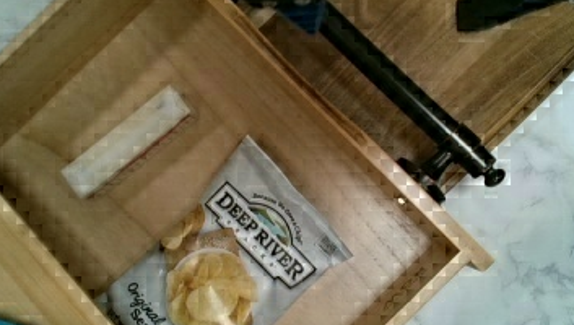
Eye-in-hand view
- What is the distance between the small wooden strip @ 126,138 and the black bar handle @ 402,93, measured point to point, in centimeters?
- Close to 22.4 centimeters.
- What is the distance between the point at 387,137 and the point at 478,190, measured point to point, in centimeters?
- Close to 9.1 centimeters.
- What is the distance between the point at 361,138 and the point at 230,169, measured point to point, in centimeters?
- Close to 12.6 centimeters.
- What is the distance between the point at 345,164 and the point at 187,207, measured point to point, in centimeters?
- Close to 14.5 centimeters.
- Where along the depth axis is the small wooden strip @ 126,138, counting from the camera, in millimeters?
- Maybe 413 millimeters.
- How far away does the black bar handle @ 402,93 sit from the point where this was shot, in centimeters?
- Estimated at 37.6 centimeters.
